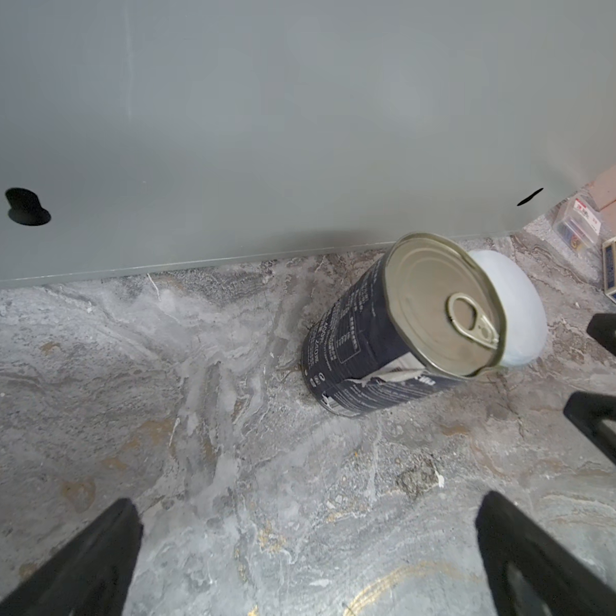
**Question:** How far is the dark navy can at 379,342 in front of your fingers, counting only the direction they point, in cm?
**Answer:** 7.8 cm.

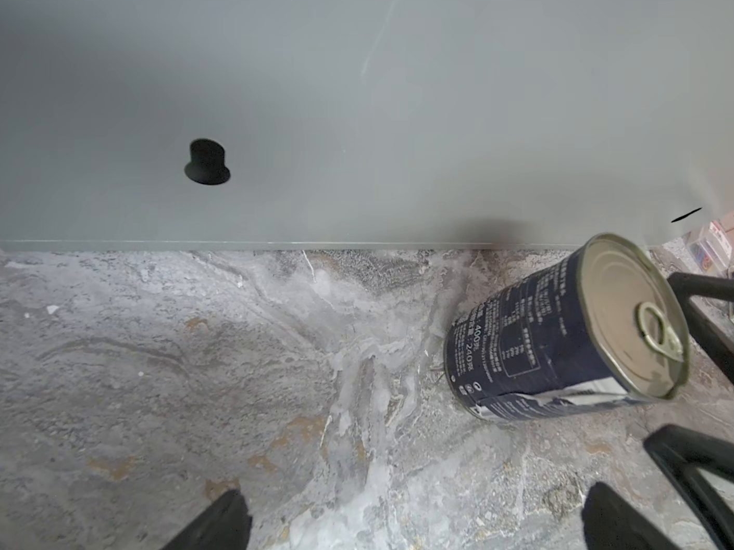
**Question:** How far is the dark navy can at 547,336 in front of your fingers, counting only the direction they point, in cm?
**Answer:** 7.5 cm.

